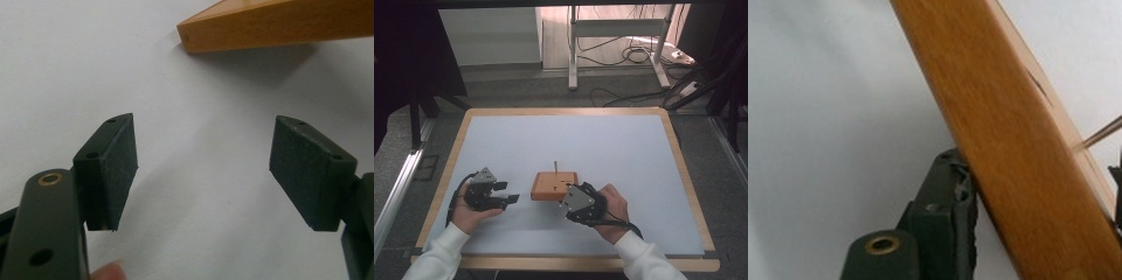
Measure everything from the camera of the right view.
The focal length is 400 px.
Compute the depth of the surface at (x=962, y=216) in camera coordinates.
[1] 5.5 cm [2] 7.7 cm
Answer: 2
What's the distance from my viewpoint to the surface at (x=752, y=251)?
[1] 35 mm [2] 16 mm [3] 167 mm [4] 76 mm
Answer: 3
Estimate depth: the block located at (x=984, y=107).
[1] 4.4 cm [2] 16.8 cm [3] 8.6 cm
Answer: 3
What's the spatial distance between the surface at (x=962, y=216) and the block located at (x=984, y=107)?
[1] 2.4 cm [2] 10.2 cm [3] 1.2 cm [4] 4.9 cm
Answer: 1
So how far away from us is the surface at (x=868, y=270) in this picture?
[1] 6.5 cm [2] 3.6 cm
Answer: 1
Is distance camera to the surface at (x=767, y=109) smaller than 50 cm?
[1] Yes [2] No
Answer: 1
